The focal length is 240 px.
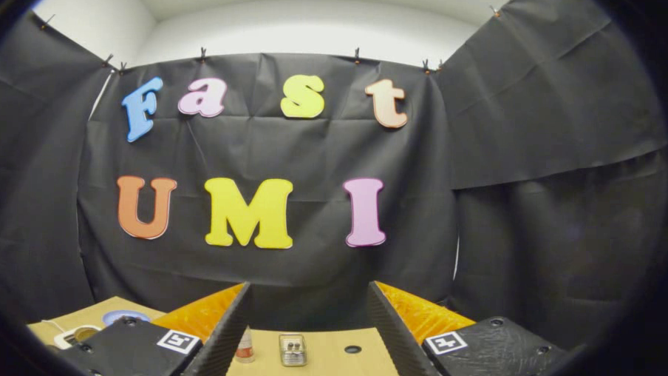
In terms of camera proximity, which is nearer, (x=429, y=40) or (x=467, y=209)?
(x=467, y=209)

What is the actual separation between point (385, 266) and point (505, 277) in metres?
0.52

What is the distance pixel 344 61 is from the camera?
1084 mm

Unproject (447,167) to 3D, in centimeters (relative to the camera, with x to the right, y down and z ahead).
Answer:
(52.6, -10.2, 101.1)

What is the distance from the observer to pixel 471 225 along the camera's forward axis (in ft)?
2.90

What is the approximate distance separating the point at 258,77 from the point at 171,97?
0.47 metres

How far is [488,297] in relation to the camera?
68.6cm

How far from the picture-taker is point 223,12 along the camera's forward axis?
108.9 centimetres

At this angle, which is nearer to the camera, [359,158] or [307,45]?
[359,158]

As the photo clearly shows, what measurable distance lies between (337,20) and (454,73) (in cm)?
86.3

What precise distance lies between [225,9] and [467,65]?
166.2cm

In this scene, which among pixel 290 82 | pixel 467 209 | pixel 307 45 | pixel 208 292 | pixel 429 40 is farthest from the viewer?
pixel 429 40

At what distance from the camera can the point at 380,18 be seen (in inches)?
47.75

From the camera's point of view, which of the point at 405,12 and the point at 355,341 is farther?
the point at 405,12

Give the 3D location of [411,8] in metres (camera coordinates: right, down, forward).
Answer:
(0.653, -1.603, 1.258)

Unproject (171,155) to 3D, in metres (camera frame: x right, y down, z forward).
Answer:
(-0.722, -0.157, 0.870)

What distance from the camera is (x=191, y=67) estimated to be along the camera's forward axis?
3.095 ft

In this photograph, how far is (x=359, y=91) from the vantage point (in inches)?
41.64

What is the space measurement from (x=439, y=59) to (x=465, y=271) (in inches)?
53.48

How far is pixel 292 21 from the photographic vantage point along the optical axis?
112.7cm

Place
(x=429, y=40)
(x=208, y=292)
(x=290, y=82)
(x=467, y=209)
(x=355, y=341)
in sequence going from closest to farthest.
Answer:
(x=355, y=341) → (x=208, y=292) → (x=467, y=209) → (x=290, y=82) → (x=429, y=40)

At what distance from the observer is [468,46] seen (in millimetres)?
773

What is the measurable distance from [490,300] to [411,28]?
1856 mm
